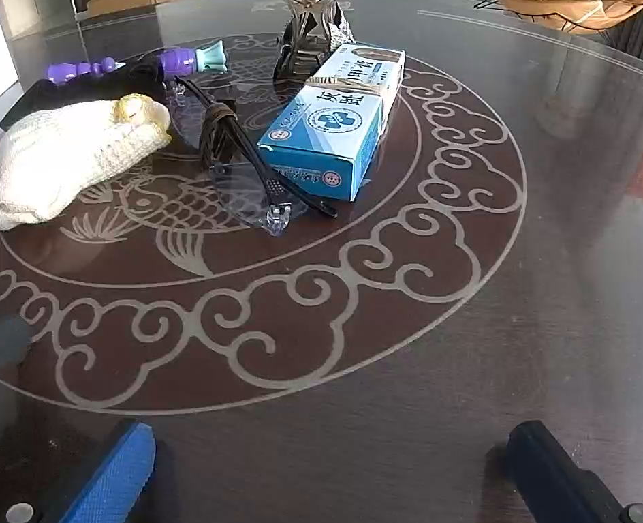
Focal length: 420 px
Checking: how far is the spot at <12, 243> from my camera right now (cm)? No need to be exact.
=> 17
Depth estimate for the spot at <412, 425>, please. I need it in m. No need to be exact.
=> 0.12
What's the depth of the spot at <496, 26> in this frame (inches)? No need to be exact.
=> 16
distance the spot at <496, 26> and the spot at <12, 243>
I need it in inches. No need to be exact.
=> 19
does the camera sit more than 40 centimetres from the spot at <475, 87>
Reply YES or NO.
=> NO
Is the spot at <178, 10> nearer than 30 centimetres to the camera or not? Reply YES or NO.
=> NO
